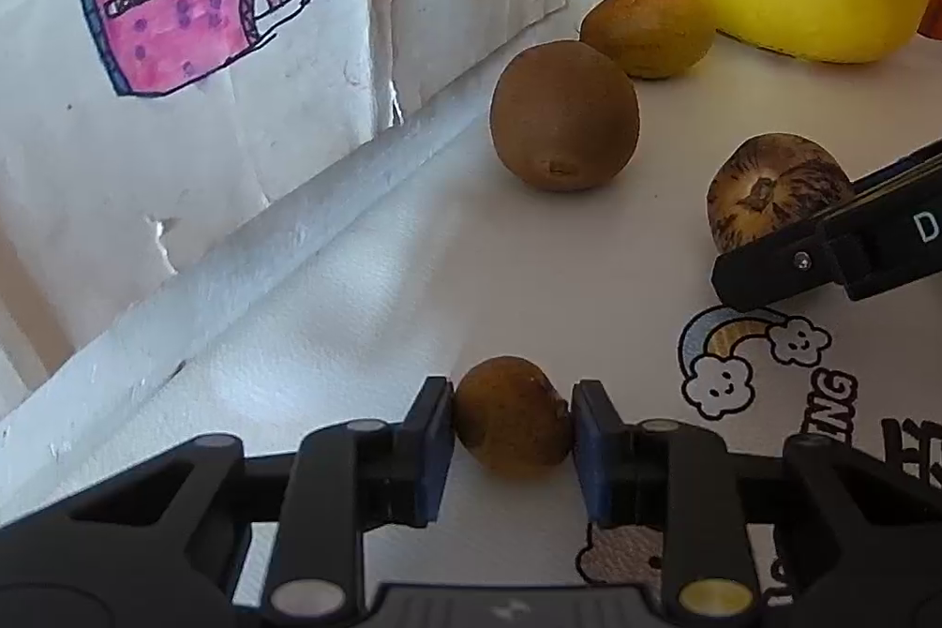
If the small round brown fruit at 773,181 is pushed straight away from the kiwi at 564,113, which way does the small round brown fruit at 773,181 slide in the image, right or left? Right.
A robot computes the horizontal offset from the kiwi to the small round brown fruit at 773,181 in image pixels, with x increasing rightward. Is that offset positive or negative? Positive.
